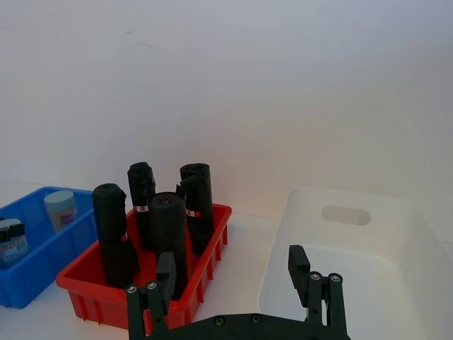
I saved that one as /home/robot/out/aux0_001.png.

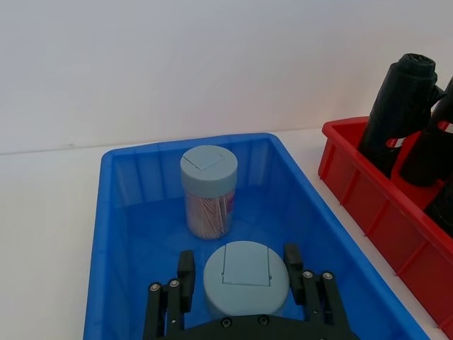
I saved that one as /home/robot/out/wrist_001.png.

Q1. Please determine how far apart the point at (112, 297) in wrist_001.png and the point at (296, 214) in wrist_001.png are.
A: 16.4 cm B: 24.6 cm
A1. A: 16.4 cm

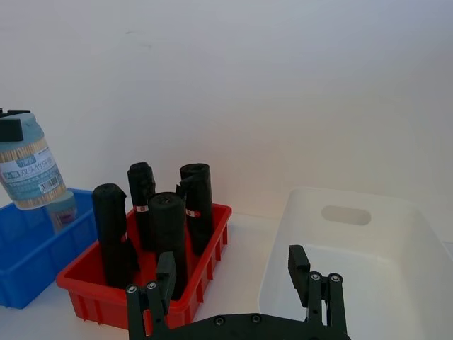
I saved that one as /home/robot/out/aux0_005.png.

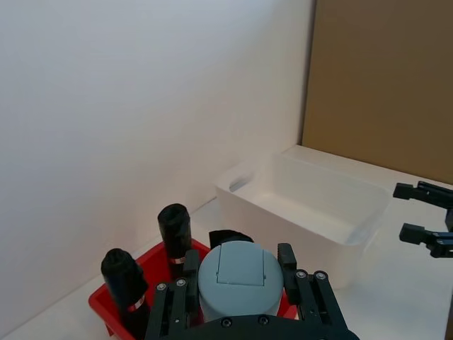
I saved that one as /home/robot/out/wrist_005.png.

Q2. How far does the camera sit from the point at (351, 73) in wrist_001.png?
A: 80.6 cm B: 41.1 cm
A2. B: 41.1 cm

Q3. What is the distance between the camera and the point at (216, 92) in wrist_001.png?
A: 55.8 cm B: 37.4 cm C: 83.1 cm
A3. B: 37.4 cm

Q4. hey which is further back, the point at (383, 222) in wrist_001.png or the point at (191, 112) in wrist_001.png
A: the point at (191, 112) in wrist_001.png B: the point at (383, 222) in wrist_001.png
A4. A: the point at (191, 112) in wrist_001.png

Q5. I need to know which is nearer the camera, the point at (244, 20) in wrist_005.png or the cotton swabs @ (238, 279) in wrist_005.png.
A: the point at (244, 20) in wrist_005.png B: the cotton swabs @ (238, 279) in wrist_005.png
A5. B: the cotton swabs @ (238, 279) in wrist_005.png

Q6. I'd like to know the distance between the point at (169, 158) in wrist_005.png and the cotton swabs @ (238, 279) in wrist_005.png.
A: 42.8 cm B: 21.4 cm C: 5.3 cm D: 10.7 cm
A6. A: 42.8 cm

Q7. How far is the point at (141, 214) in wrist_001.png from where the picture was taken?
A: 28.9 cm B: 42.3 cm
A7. A: 28.9 cm

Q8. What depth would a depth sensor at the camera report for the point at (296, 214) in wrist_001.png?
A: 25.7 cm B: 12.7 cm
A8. A: 25.7 cm

